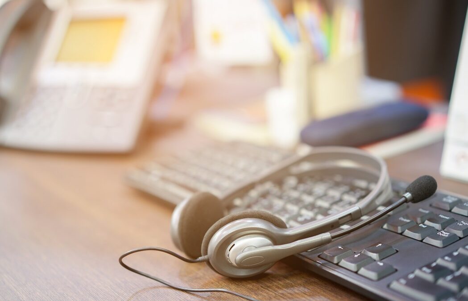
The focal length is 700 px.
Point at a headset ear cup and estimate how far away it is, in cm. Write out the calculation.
Position in the image: (236, 217)
Opposite edges: (203, 238), (272, 214)
Apparent size = √((272 - 203)² + (238 - 214)²) = 73 px
True size ≈ 4.4 cm
Distance from the camera = focal length · true size / apparent size = 700 · 4.4 / 73 = 42.2 cm
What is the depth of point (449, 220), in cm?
42.4
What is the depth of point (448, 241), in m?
0.41
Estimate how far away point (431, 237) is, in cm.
41.4
